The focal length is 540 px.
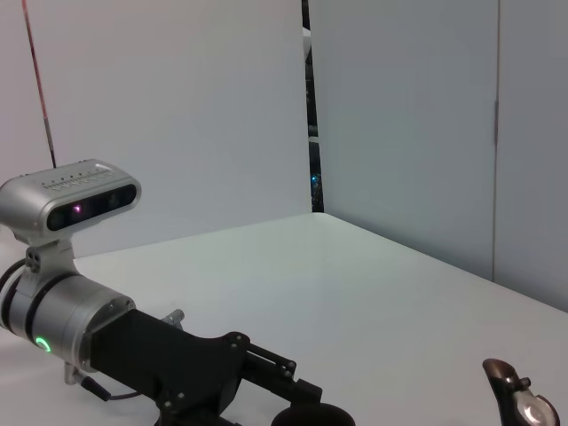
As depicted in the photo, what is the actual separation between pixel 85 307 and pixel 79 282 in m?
0.026

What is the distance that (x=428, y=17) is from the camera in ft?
2.117

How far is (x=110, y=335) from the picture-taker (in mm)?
339

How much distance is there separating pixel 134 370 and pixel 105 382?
0.539 ft

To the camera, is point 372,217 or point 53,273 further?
point 372,217

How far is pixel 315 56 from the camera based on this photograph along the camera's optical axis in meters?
0.898

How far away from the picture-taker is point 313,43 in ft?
2.933

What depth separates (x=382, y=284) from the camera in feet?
2.071

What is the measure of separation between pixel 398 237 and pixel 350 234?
0.249 feet

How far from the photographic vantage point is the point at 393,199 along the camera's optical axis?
0.781 meters

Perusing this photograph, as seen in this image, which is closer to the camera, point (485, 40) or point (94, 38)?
point (485, 40)

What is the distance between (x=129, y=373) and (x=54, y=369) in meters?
0.206

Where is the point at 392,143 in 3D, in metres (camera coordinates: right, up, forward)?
(0.144, 0.100, 0.755)

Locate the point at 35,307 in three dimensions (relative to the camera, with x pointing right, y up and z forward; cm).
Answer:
(-16.3, -6.0, 34.7)

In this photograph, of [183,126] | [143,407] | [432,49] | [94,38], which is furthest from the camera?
[183,126]

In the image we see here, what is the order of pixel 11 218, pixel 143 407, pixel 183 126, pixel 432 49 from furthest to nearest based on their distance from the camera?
pixel 183 126, pixel 432 49, pixel 143 407, pixel 11 218

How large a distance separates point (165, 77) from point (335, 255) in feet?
1.169

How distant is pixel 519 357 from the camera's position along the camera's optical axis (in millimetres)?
463

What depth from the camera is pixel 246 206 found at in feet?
2.949

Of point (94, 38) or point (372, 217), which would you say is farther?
point (372, 217)

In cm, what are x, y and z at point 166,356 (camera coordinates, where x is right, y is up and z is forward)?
(-7.4, -8.6, 32.5)

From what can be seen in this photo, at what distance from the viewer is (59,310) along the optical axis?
343 mm

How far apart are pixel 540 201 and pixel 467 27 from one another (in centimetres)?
20.5
